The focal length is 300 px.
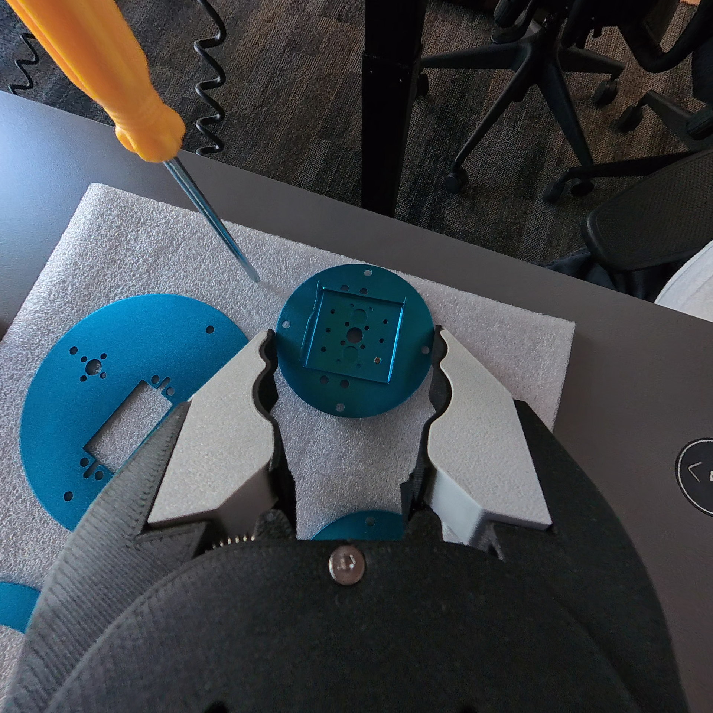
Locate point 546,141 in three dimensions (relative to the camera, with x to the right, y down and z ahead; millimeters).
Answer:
(640, -725, 1007)

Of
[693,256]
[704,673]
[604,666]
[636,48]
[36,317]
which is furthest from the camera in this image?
[636,48]

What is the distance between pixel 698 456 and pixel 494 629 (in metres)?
0.174

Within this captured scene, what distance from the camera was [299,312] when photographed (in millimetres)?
155

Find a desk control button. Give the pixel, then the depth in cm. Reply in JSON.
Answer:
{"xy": [698, 478], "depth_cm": 14.0}

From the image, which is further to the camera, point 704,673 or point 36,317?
point 36,317

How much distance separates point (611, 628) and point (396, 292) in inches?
5.21

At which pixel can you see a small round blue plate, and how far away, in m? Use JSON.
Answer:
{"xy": [355, 343], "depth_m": 0.151}

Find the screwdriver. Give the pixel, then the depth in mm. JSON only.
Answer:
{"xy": [127, 96], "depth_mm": 71}

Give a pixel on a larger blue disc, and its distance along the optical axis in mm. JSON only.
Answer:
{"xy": [116, 386], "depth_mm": 151}

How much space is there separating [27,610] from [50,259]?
172 millimetres

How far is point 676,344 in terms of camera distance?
15.3 centimetres

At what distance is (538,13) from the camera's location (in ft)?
2.720

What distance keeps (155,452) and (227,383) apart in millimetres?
28

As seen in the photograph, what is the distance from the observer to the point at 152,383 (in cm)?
15.0

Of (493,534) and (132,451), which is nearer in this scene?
(493,534)

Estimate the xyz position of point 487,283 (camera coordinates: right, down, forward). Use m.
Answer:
(0.071, -0.040, 0.162)

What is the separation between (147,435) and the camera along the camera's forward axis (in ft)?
0.477

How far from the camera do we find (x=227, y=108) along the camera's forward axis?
3.443 feet

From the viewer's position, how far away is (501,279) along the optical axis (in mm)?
162

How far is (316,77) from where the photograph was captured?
3.516 feet
